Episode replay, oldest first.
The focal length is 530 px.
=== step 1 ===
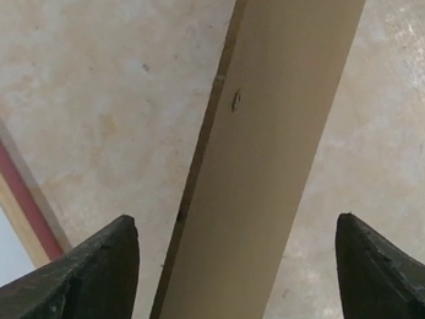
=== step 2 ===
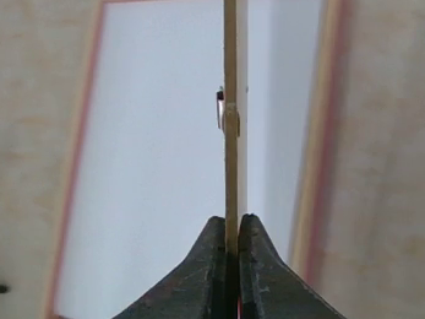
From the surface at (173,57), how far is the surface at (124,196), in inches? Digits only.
7.0
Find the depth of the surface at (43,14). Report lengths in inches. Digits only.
30.2
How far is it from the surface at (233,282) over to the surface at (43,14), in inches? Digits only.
29.3
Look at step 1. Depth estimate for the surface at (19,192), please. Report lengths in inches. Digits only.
17.8
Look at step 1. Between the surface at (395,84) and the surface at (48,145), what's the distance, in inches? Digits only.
11.1
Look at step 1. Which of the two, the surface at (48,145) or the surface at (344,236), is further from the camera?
surface at (48,145)
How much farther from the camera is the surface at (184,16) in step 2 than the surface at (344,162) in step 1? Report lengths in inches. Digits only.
9.0
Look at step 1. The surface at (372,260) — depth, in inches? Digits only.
4.1
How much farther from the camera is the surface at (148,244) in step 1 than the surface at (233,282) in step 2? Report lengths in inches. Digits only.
13.6
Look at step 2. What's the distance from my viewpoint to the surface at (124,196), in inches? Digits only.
25.4
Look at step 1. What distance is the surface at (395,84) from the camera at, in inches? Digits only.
15.3
